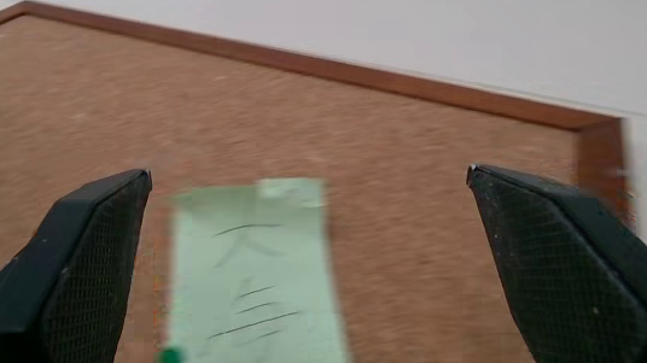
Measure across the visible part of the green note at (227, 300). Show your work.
Actual span ≈ 5.1 cm
Endpoints: (167, 306), (334, 291)
Apparent span = √((334 − 167)² + (306 − 291)²) = 168 px
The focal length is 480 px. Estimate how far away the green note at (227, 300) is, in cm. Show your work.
Distance = focal length × actual span ÷ apparent span = 480 × 5.1 ÷ 168 = 14.6 cm
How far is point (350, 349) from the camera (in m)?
0.13
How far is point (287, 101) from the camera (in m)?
0.23
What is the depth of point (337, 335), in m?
0.13
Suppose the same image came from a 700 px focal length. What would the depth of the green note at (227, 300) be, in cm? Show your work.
Distance = focal length × actual span ÷ apparent span = 700 × 5.1 ÷ 168 = 21.2 cm
